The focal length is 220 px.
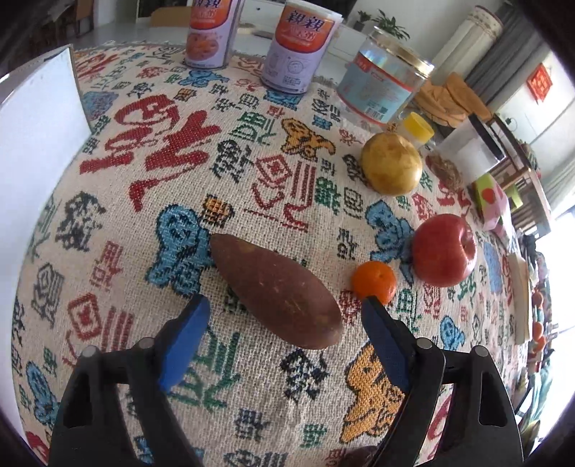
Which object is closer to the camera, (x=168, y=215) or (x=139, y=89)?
(x=168, y=215)

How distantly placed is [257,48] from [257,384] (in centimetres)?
44.9

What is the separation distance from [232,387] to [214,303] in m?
0.053

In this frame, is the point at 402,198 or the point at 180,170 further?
the point at 402,198

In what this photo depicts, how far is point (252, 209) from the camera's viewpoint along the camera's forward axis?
0.509 ft

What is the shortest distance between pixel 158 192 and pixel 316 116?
187 mm

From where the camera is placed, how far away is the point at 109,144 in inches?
5.38

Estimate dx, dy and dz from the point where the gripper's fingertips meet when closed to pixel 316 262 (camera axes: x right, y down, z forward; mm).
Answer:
(23, -17, 23)

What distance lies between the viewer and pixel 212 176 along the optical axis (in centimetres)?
15.6

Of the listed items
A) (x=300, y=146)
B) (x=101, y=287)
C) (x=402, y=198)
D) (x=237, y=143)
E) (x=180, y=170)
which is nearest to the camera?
(x=101, y=287)

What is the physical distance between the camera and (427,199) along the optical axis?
0.773ft

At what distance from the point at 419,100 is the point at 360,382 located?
71.53 inches

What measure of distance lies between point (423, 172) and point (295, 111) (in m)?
0.196

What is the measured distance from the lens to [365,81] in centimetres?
19.4

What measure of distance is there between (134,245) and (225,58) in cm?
25.8

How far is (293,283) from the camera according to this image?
4.10 inches

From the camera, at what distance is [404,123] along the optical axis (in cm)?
24.5

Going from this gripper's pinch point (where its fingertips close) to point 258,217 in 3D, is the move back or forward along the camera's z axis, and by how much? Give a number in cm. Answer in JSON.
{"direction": "forward", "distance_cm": 2.4}

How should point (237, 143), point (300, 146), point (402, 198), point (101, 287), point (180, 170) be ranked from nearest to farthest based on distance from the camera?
point (101, 287) < point (180, 170) < point (237, 143) < point (300, 146) < point (402, 198)

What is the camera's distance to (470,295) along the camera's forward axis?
0.661 ft

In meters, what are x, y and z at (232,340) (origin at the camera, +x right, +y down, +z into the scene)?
(-0.031, 0.060, 0.118)

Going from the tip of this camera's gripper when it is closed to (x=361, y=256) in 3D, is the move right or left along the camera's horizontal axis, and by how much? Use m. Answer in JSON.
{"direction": "right", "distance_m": 0.061}

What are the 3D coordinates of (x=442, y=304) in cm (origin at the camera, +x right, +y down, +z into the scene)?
(16.2, 6.8, 17.9)

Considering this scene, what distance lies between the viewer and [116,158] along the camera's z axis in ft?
0.442

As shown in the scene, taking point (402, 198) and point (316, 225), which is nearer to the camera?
point (316, 225)

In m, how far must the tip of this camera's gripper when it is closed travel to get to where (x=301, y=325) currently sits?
0.031

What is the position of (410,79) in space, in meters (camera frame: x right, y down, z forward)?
(0.141, -0.179, 0.172)
